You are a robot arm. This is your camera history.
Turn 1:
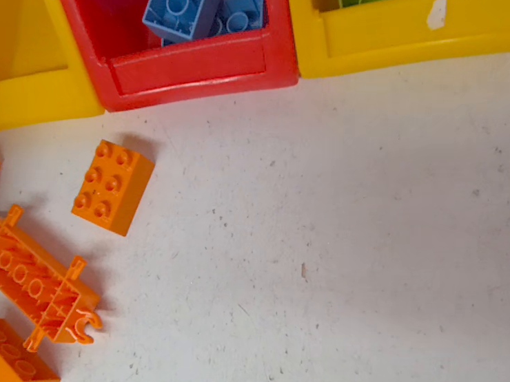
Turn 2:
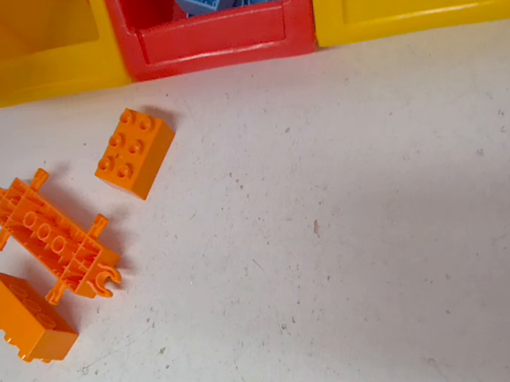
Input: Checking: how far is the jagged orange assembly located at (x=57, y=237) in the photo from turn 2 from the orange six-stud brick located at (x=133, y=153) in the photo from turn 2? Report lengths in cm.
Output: ~7.1cm.
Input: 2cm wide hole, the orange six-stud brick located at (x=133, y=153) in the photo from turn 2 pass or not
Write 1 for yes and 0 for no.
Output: 0
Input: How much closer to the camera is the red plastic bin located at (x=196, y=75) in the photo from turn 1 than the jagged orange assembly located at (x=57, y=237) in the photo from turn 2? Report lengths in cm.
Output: 4.0cm.
